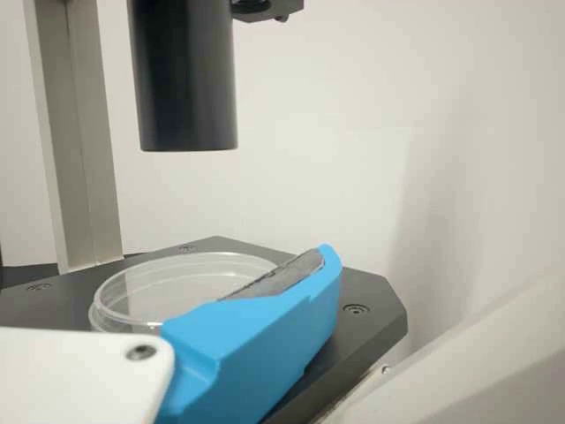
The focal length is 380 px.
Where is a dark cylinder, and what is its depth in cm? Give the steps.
Pixel: (181, 37)
Endpoints: (134, 76), (233, 72)
Apparent span = √((233 − 134)² + (76 − 72)²) = 99 px
Real span ≈ 4.1 cm
Distance = focal length × real span / apparent span = 380 × 4.1 / 99 = 15.7 cm
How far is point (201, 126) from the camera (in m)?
0.16
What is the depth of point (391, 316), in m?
0.17
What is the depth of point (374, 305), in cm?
17.6
